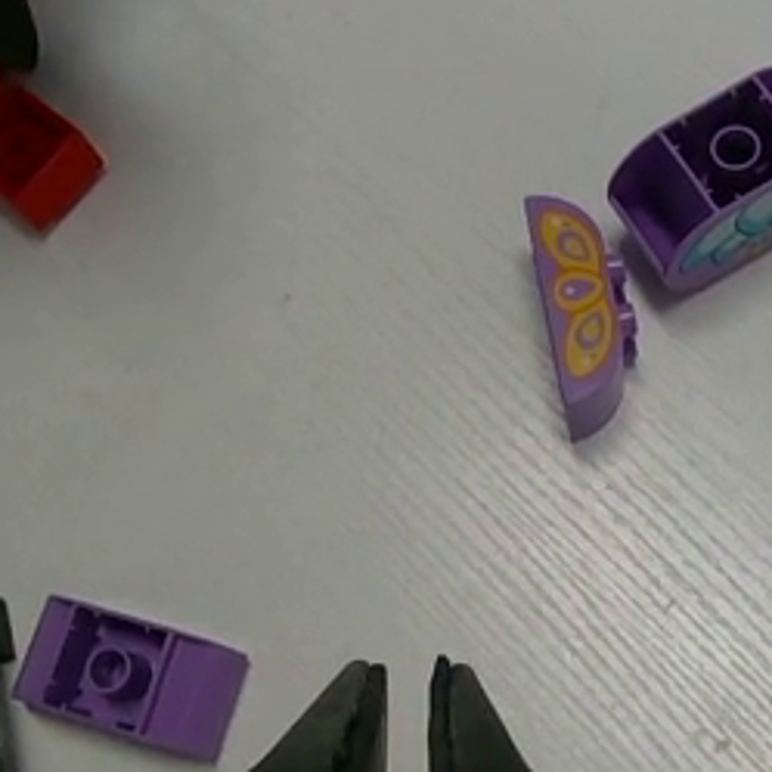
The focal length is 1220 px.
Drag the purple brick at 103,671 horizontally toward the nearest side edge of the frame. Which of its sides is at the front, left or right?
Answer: Left
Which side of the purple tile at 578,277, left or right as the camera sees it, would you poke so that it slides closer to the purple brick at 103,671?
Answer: Right
